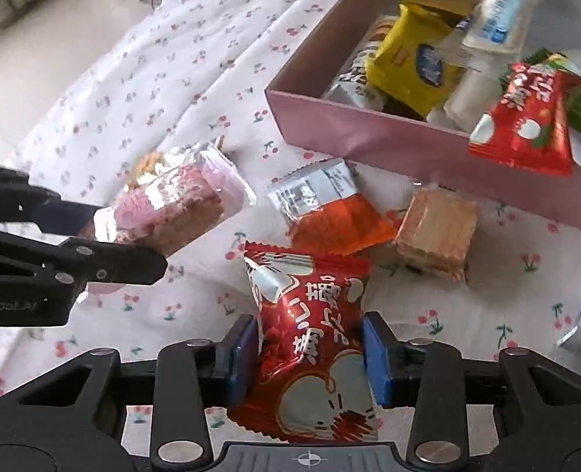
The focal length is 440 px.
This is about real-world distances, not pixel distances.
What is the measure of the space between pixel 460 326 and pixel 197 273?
0.142 meters

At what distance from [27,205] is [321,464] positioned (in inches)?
7.84

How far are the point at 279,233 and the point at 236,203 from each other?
0.050m

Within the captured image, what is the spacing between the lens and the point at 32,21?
1723 millimetres

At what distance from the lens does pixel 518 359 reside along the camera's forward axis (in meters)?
0.081

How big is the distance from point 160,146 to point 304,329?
0.235 m

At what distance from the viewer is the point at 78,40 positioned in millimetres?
1354

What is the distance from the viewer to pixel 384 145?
0.230 meters

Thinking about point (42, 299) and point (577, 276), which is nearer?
point (42, 299)

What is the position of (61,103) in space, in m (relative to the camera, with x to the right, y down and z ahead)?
(-0.243, -0.137, 0.404)

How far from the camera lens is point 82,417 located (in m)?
0.063

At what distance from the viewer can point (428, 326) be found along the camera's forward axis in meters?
0.196

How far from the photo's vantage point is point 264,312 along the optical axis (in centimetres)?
13.9

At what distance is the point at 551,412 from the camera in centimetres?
6.0

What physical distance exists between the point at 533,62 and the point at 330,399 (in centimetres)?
23.2

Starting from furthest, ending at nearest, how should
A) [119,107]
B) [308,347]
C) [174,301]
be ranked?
[119,107], [174,301], [308,347]

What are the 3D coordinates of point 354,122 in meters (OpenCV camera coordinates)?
(0.033, -0.060, 0.225)

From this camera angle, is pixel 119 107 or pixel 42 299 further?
pixel 119 107

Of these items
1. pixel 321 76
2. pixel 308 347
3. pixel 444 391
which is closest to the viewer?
pixel 444 391

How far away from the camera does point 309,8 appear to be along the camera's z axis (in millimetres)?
371

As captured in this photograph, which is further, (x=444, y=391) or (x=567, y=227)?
(x=567, y=227)

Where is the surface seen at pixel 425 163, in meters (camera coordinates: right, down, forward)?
(0.072, -0.038, 0.226)

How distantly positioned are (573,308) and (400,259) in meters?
0.092
